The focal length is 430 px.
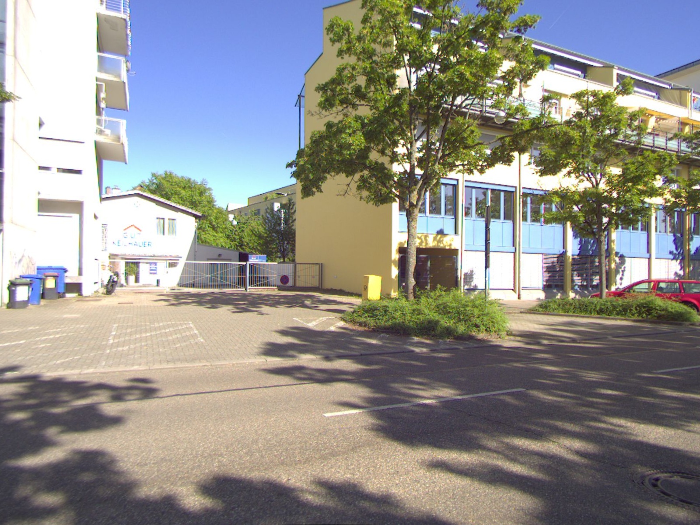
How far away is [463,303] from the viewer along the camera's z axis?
38.0 feet

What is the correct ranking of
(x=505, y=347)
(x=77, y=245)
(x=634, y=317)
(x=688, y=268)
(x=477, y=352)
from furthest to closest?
(x=688, y=268)
(x=77, y=245)
(x=634, y=317)
(x=505, y=347)
(x=477, y=352)

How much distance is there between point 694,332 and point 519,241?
12.2 metres

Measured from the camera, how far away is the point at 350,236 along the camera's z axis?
24.4 meters

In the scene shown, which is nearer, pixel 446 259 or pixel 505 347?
pixel 505 347

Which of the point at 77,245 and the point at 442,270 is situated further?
the point at 442,270

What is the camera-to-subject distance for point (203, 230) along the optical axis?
4796cm

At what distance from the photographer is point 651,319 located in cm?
1540

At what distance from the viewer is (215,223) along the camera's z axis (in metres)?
49.7

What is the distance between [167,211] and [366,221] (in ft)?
72.1

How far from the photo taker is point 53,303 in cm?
1441

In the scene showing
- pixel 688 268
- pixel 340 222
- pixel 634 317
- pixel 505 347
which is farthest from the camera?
pixel 688 268

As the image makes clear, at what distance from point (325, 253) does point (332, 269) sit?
1503 mm

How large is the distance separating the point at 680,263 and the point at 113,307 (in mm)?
35714

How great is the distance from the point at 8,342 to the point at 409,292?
9.85 meters

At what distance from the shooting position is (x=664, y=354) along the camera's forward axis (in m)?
8.94

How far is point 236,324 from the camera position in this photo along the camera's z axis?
1141 centimetres

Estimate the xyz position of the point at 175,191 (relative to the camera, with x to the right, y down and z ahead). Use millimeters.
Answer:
(-19652, -7644, 47746)

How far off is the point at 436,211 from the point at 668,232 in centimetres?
1992

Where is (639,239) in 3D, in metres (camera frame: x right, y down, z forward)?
(19.25, -1.48, 29.57)

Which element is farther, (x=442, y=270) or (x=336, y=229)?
(x=336, y=229)

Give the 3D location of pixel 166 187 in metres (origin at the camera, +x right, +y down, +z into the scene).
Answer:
(-20.14, -7.85, 46.38)

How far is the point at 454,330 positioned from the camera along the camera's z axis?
1095 centimetres
